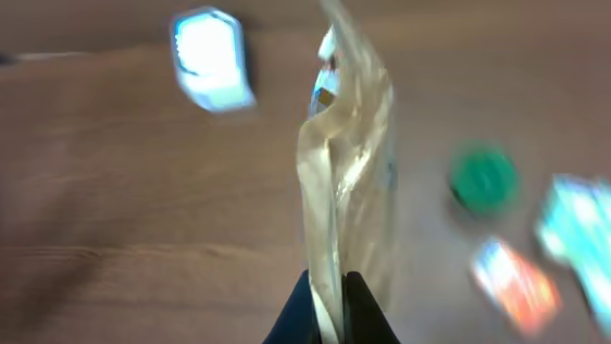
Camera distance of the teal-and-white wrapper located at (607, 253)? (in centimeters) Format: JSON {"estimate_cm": 37.2}
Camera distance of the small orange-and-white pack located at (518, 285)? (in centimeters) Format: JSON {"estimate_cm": 38.5}
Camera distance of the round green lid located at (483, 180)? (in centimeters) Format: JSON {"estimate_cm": 35.4}
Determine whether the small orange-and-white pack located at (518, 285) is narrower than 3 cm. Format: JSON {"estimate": false}
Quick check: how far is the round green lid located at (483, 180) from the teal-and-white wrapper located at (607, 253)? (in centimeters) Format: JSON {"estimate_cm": 16.3}
